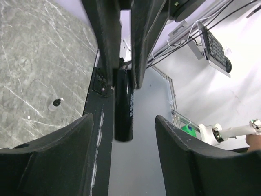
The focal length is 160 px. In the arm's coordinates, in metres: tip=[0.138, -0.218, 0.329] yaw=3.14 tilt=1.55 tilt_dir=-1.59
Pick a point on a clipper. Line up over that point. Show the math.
Clipper: pixel (123, 111)
Going straight down, the gripper lands at: (123, 118)
Gap right in the picture ≈ -0.010 m
Gap up in the picture ≈ -0.003 m
Picture right, in the arm's axes = (cos(yaw), sin(yaw)) = (cos(3.14), sin(3.14)) = (-1.000, 0.002)
Picture up, in the arm's axes = (-sin(yaw), cos(yaw)) = (-0.002, -1.000)
Move = gap right × picture right + gap up × picture up = -0.010 × (-1.000, 0.002) + (-0.003) × (-0.002, -1.000) = (0.010, 0.003) m
Goal = tip + move = (0.138, -0.218) + (0.010, 0.003) = (0.148, -0.215) m
Length of the move = √(0.010² + 0.003²) = 0.010 m
Lined up before moving (within 0.02 m)? 0.010 < 0.02, so yes
